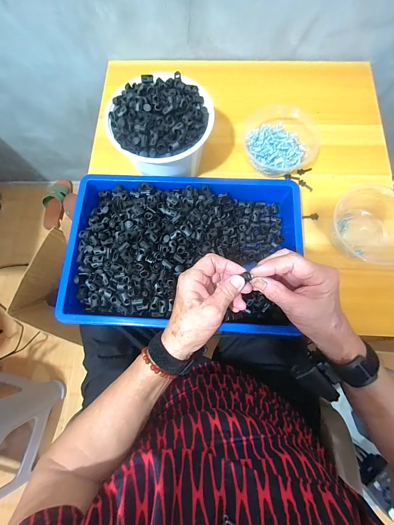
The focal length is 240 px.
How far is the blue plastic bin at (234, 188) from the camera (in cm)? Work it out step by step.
Opposite edges: (55, 221), (302, 228)
True span: about 40.6 cm
Span in pixels = sqrt((302 - 55)^2 + (228 - 221)^2) = 247 px
Distance = focal length * true span / span in pixels = 240 * 40.6 / 247 = 39.4 cm
